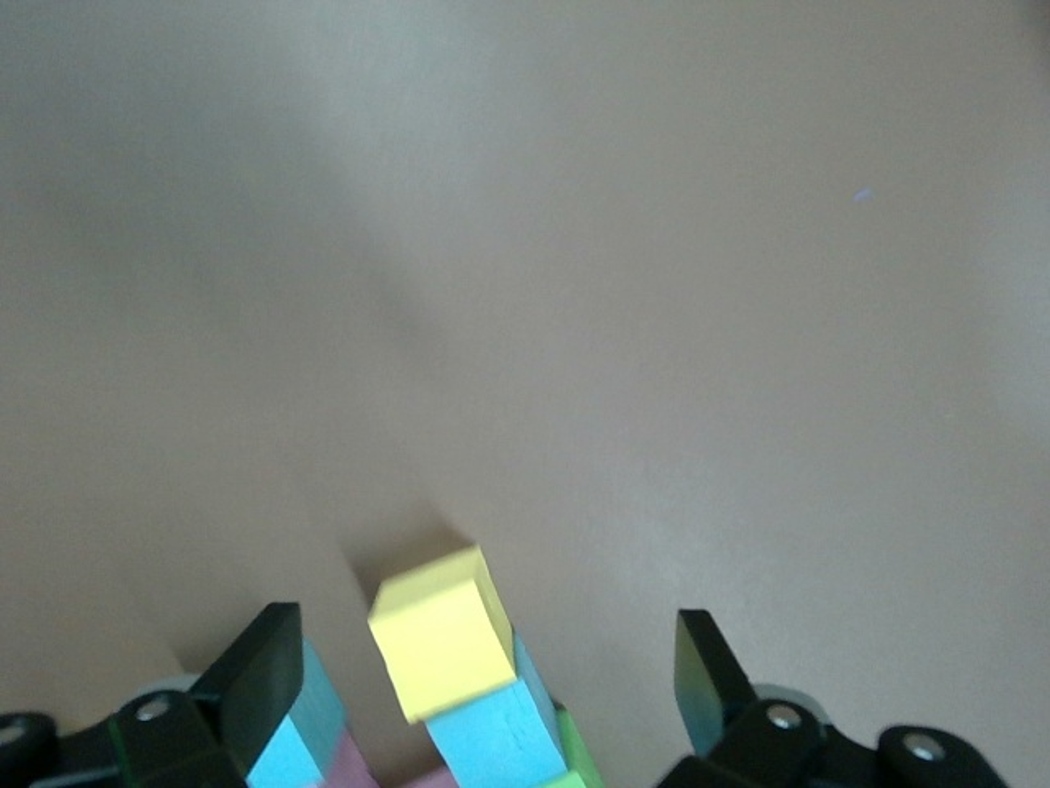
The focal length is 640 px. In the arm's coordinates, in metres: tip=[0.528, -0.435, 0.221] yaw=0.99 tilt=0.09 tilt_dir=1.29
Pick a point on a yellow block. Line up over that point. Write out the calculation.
Yellow block: pixel (438, 623)
Spot straight below the gripper: (481, 480)
Error right in the image ≈ -0.025 m
Error up in the image ≈ -0.062 m
Image right, in the arm's axes = (cos(yaw), sin(yaw)) = (cos(0.99), sin(0.99)) = (0.549, 0.836)
Image up, in the arm's axes = (-sin(yaw), cos(yaw)) = (-0.836, 0.549)
Move = error right × image right + error up × image up = -0.025 × (0.549, 0.836) + (-0.062) × (-0.836, 0.549) = (0.038, -0.055) m
Goal = tip + move = (0.528, -0.435) + (0.038, -0.055) = (0.566, -0.490) m
Distance to move = √(0.038² + (-0.055)²) = 0.067 m
Lined up to begin with (within 0.02 m)? 0.067 ≥ 0.02, so no
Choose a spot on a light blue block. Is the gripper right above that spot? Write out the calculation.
Light blue block: pixel (497, 739)
Spot straight below the gripper: (481, 480)
Error right in the image ≈ 0.005 m
Error up in the image ≈ -0.131 m
Image right, in the arm's axes = (cos(yaw), sin(yaw)) = (cos(0.99), sin(0.99)) = (0.549, 0.836)
Image up, in the arm's axes = (-sin(yaw), cos(yaw)) = (-0.836, 0.549)
Move = error right × image right + error up × image up = 0.005 × (0.549, 0.836) + (-0.131) × (-0.836, 0.549) = (0.112, -0.068) m
Goal = tip + move = (0.528, -0.435) + (0.112, -0.068) = (0.640, -0.503) m
Distance to move = √(0.112² + (-0.068)²) = 0.131 m
Lined up (within 0.02 m)? 0.131 ≥ 0.02, so no
